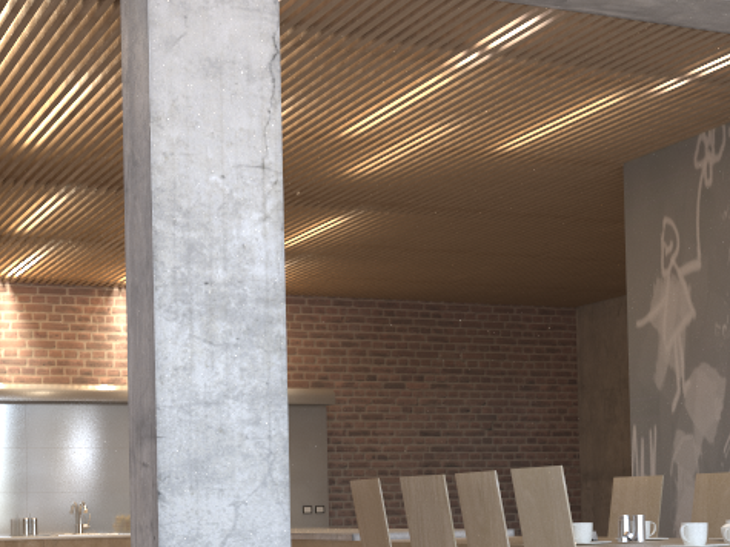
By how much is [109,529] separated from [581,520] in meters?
5.62

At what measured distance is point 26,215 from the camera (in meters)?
9.90

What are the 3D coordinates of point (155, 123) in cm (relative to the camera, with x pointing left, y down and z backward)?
(77, -54, -502)

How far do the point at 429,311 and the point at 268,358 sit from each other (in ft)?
31.7

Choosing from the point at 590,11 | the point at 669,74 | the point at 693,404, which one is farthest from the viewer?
the point at 693,404

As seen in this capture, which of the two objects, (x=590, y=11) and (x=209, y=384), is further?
(x=590, y=11)

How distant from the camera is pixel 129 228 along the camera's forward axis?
5192mm

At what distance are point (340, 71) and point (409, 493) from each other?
228 cm

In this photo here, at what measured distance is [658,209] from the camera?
8.89 metres

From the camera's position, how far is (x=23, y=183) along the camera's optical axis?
9078 millimetres

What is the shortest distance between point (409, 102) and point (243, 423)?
3149mm

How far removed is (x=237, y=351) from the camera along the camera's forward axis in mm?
5021

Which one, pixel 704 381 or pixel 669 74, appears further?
pixel 704 381

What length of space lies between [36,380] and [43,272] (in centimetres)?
106

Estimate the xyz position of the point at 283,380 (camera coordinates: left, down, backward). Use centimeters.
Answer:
(31, 40, -508)

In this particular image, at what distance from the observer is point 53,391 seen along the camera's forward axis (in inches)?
471

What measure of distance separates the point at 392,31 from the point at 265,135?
1530mm

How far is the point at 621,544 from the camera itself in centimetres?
548

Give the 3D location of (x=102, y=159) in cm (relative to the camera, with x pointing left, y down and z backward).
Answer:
(164, -71, -847)

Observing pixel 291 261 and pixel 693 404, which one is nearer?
pixel 693 404

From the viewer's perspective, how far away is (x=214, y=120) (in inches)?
202

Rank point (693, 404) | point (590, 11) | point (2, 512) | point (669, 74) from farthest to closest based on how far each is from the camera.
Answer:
point (2, 512) → point (693, 404) → point (669, 74) → point (590, 11)

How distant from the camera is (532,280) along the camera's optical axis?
13.6 meters
